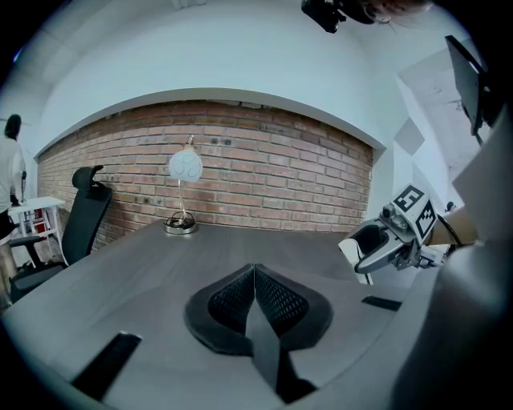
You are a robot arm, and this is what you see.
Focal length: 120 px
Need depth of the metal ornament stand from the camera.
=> 492 mm or so.
